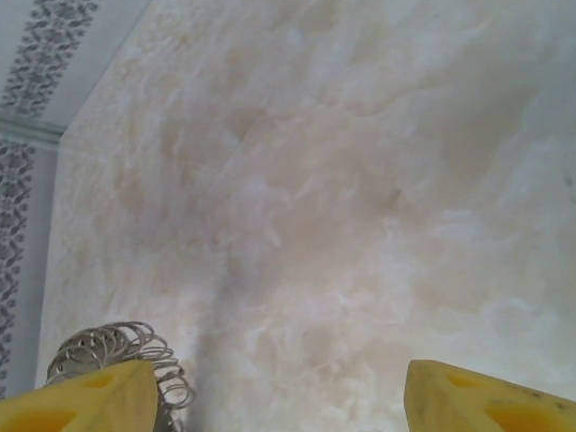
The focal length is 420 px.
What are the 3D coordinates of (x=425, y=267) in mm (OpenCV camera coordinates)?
(58, 22, 179)

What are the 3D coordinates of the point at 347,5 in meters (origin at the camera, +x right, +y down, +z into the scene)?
(0.034, -0.119, 0.240)

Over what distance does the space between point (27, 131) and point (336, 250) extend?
816 mm

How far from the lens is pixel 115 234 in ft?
1.580

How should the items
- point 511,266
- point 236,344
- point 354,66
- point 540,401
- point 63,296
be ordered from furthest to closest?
point 63,296 → point 236,344 → point 354,66 → point 511,266 → point 540,401

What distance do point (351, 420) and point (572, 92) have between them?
0.528 feet

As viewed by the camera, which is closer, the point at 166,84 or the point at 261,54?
the point at 261,54

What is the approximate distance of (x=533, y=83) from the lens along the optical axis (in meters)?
0.157

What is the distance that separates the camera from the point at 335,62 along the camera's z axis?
0.789 ft

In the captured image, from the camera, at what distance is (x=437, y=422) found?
0.251ft

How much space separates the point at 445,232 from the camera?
17.4 centimetres

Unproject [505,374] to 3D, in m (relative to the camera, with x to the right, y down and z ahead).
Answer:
(0.077, 0.056, 0.148)

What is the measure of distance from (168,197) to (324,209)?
201 millimetres

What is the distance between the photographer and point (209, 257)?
31.3 centimetres

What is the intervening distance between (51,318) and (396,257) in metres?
0.637

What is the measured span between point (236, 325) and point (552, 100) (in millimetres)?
211

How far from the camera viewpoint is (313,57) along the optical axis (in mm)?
257

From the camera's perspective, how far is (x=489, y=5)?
0.574 ft

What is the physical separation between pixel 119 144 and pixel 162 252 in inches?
8.30

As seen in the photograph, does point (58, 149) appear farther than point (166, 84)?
Yes

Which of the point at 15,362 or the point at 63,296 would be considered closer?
the point at 63,296

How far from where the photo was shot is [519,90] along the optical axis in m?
0.161

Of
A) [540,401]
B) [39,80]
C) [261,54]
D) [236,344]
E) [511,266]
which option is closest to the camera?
[540,401]
